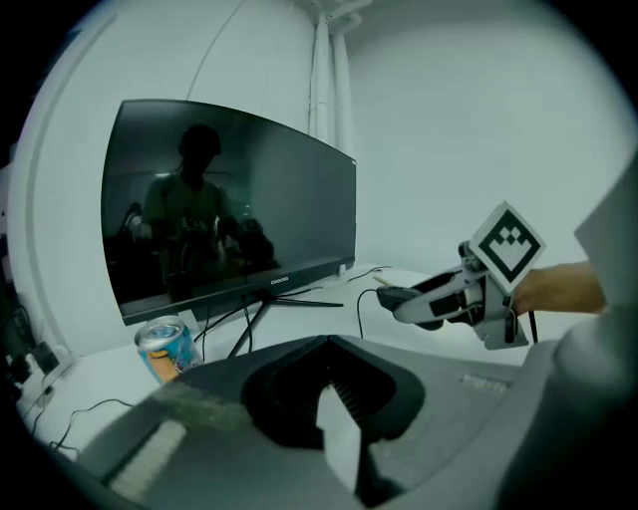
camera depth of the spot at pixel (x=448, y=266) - 650 millimetres
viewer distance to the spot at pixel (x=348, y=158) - 432 millimetres
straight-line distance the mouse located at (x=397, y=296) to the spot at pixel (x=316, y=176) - 330 millimetres
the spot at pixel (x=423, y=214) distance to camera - 690 millimetres
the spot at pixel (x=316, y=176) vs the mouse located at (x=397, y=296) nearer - The mouse located at (x=397, y=296)
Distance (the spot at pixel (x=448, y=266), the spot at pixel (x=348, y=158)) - 713 millimetres
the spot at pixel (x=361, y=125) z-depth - 743 millimetres
